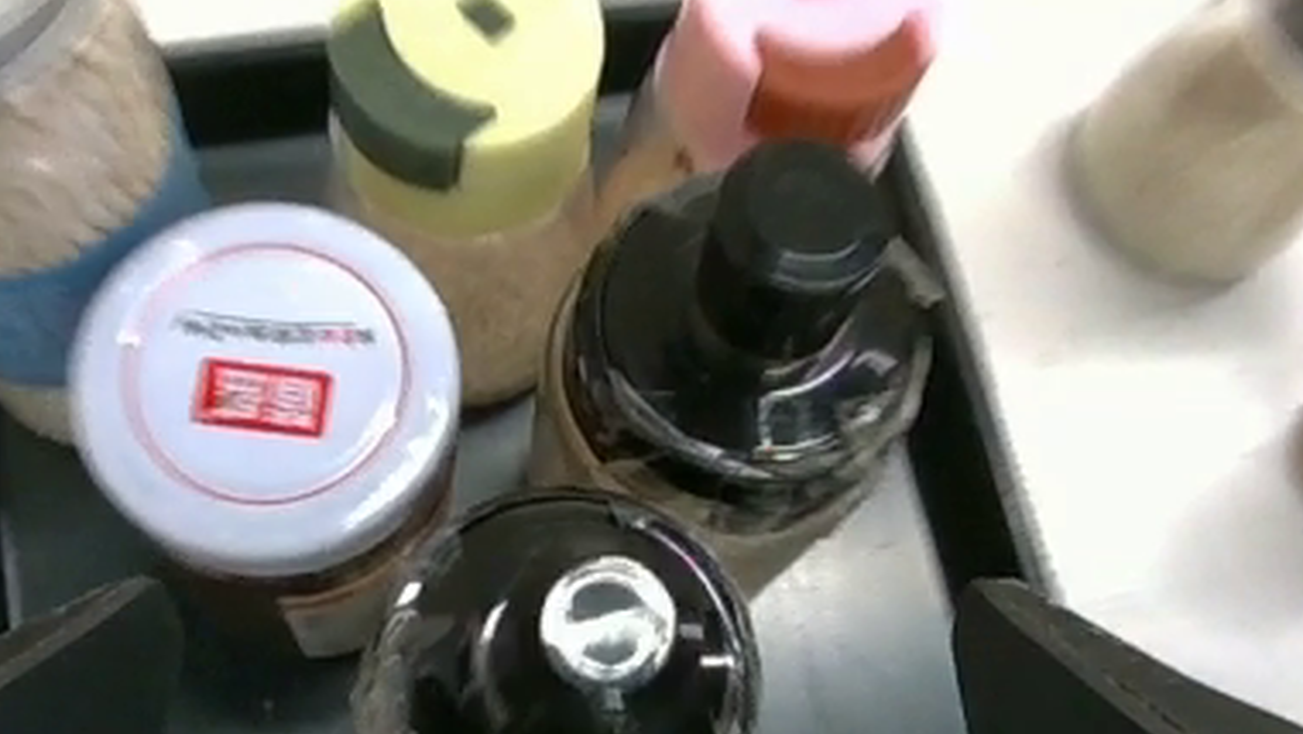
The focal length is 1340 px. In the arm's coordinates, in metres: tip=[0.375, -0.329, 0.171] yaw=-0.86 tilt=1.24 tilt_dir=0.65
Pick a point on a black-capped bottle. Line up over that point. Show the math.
Black-capped bottle: at (738, 358)
Going straight down, the gripper lands at: (542, 646)
Error right in the image: about 0.031 m
Error up in the image: about 0.048 m
Image right, in the arm's axes = (cos(yaw), sin(yaw)) = (cos(-0.86), sin(-0.86)) = (0.652, -0.758)
Image up, in the arm's axes = (-sin(yaw), cos(yaw)) = (0.758, 0.652)
Move = error right * image right + error up * image up = 0.031 * (0.652, -0.758) + 0.048 * (0.758, 0.652) = (0.057, 0.008) m
New position = tip + move = (0.375, -0.329) + (0.057, 0.008) = (0.432, -0.321) m
Distance to move = sqrt(0.057^2 + 0.008^2) = 0.058 m
Lined up before the move (within 0.02 m)? 0.058 >= 0.02, so no
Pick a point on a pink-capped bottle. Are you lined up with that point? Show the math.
Pink-capped bottle: at (807, 32)
Going straight down, the gripper lands at: (542, 646)
Error right in the image: about 0.049 m
Error up in the image: about 0.115 m
Image right, in the arm's axes = (cos(yaw), sin(yaw)) = (cos(-0.86), sin(-0.86)) = (0.652, -0.758)
Image up, in the arm's axes = (-sin(yaw), cos(yaw)) = (0.758, 0.652)
Move = error right * image right + error up * image up = 0.049 * (0.652, -0.758) + 0.115 * (0.758, 0.652) = (0.119, 0.038) m
New position = tip + move = (0.375, -0.329) + (0.119, 0.038) = (0.494, -0.291) m
Distance to move = sqrt(0.119^2 + 0.038^2) = 0.125 m
Lined up (within 0.02 m)? 0.125 >= 0.02, so no
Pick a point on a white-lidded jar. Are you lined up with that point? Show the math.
White-lidded jar: at (265, 361)
Going straight down, the gripper lands at: (542, 646)
Error right in the image: about -0.040 m
Error up in the image: about 0.054 m
Image right, in the arm's axes = (cos(yaw), sin(yaw)) = (cos(-0.86), sin(-0.86)) = (0.652, -0.758)
Image up, in the arm's axes = (-sin(yaw), cos(yaw)) = (0.758, 0.652)
Move = error right * image right + error up * image up = -0.040 * (0.652, -0.758) + 0.054 * (0.758, 0.652) = (0.015, 0.066) m
New position = tip + move = (0.375, -0.329) + (0.015, 0.066) = (0.390, -0.263) m
Distance to move = sqrt(0.015^2 + 0.066^2) = 0.068 m
Lined up (within 0.02 m)? 0.068 >= 0.02, so no
